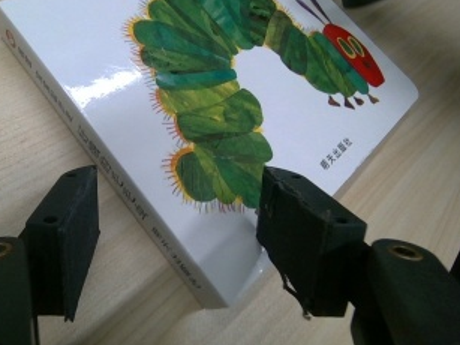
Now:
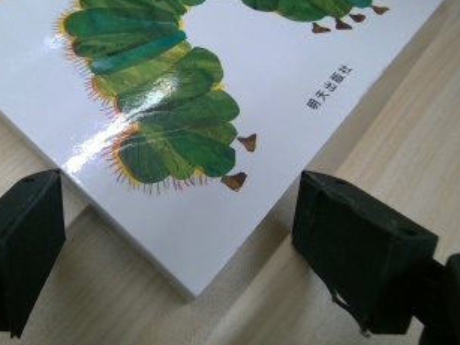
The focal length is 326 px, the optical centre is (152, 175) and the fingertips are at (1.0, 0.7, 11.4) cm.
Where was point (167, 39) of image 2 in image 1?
[221, 74]
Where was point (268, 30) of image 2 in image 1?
[298, 92]
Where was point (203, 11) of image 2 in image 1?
[251, 57]
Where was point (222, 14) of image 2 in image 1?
[265, 65]
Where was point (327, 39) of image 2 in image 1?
[337, 113]
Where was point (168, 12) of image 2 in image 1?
[223, 49]
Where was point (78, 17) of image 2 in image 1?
[147, 26]
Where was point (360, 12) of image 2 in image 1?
[360, 97]
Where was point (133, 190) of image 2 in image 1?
[185, 205]
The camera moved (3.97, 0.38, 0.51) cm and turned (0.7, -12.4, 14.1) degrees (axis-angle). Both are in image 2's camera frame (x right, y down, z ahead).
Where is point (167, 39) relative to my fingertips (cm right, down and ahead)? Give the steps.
Match in image 1: (221, 74)
Lens distortion: small
With the camera's turn undone = (221, 74) rotated by (-0.7, 12.4, -14.1) degrees = (269, 48)
Shift in x = 269 − 167 = 102 px
Pixels from centre = 269 − 152 = 117 px
Depth = (focal length × move right − pixels from centre × move ahead) / shift = (326 × 3.97 − 117 × 0.51) / 102 = (1294.22 − 59.67) / 102 = 1234.55 / 102 = 12.1 cm
Right of the camera = (x − centre x) × depth / focal length = (167 − 152) × 12.1 / 326 = 0.6 cm
Down from the camera = (y − centre y) × depth / focal length = (39 − 175) × 12.1 / 326 = -5.0 cm
From the fingertips = (right, down, depth) − fingertips = (0.6, -5.0, 12.1) − (1.0, 0.7, 11.4) = (-0.4, -5.7, 0.7) cm
Between the fingers? no
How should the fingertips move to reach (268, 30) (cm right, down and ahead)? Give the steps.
Match in image 1: (298, 92)
Lens distortion: small
With the camera's turn undone = (298, 92) rotated by (-0.7, 12.4, -14.1) degrees = (363, 40)
Shift in x = 363 − 268 = 95 px
Pixels from centre = 363 − 152 = 211 px
Depth = (focal length × move right − pixels from centre × move ahead) / shift = (326 × 3.97 − 211 × 0.51) / 95 = (1294.22 − 107.61) / 95 = 1186.61 / 95 = 12.5 cm
Right of the camera = (x − centre x) × depth / focal length = (268 − 152) × 12.5 / 326 = 4.4 cm
Down from the camera = (y − centre y) × depth / focal length = (30 − 175) × 12.5 / 326 = -5.6 cm
From the fingertips = (right, down, depth) − fingertips = (4.4, -5.6, 12.5) − (1.0, 0.7, 11.4) = (3.4, -6.3, 1.1) cm
Between the fingers? no
